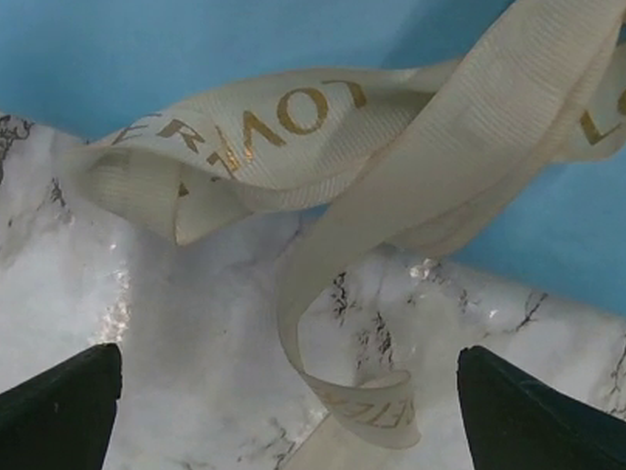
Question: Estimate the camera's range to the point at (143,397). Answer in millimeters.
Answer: Estimated at 184 millimeters.

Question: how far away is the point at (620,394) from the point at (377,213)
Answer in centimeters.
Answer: Around 13.0 centimeters.

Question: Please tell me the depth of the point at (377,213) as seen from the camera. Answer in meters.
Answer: 0.116 meters or so.

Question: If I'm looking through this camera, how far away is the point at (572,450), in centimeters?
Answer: That's 8.3 centimeters.

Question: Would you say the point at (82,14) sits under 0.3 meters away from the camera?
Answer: yes

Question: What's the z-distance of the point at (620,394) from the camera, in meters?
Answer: Estimated at 0.193 meters.

